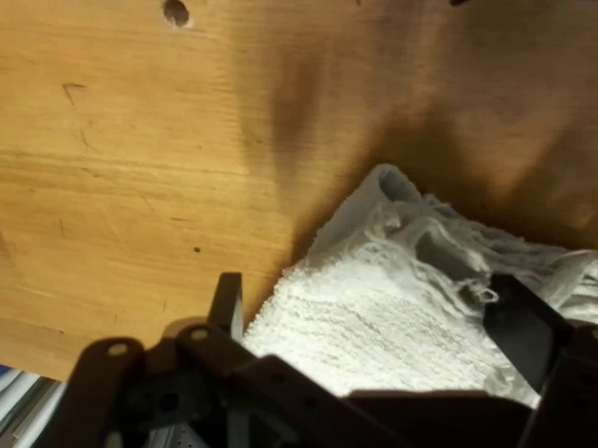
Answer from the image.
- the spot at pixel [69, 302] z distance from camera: 14 in
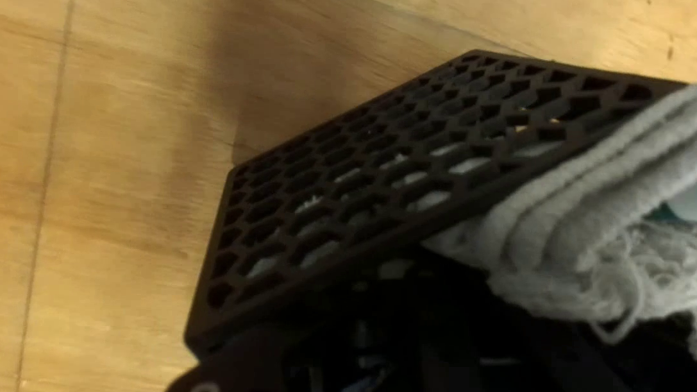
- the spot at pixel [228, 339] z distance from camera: 4 in
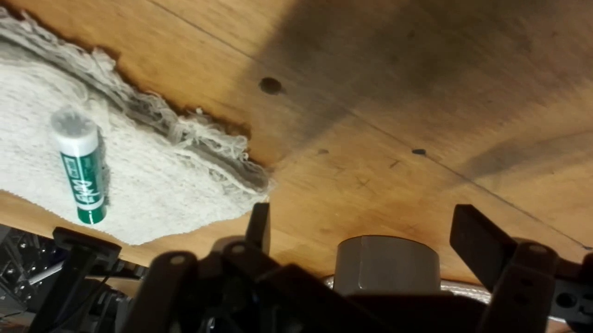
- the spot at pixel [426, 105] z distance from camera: 5 in
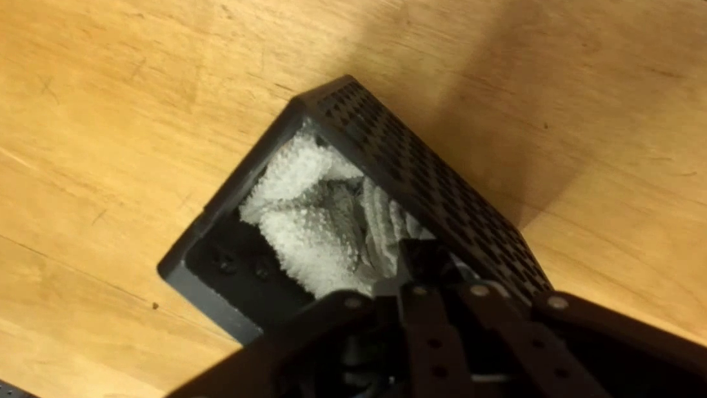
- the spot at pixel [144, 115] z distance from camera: 12 in
